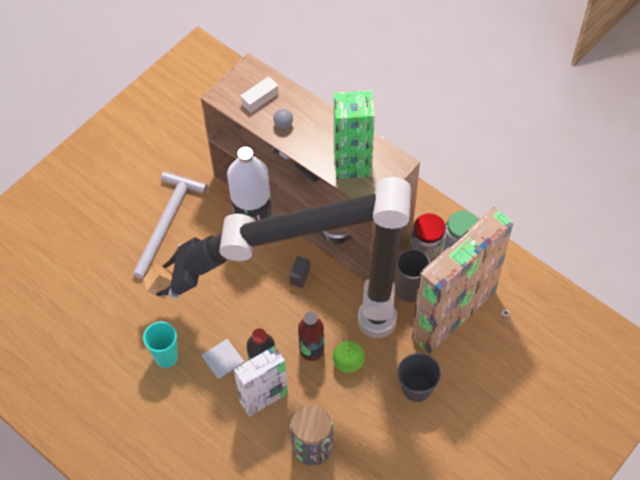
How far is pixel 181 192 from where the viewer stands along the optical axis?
107.39 inches

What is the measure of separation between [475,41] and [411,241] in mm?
1506

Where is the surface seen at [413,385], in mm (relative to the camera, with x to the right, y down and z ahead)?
(202, 314, 2494)

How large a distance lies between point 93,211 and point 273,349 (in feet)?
2.13

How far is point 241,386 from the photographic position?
235.5 cm

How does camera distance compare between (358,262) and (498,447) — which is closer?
(498,447)

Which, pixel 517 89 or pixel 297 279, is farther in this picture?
pixel 517 89

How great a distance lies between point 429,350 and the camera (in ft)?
8.27

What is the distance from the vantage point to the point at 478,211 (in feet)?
11.71

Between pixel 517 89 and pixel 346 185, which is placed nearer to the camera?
pixel 346 185

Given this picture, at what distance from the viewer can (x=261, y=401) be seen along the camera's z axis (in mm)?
2439

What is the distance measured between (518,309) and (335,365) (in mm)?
437

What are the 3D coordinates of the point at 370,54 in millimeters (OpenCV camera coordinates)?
(170, -623, 3884)

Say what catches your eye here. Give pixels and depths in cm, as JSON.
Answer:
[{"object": "box", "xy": [353, 134], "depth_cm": 226.4}]

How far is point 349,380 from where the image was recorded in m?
2.51

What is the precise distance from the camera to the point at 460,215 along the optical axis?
259.0cm

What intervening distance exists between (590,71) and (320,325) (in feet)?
5.96

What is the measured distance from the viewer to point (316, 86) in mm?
3819
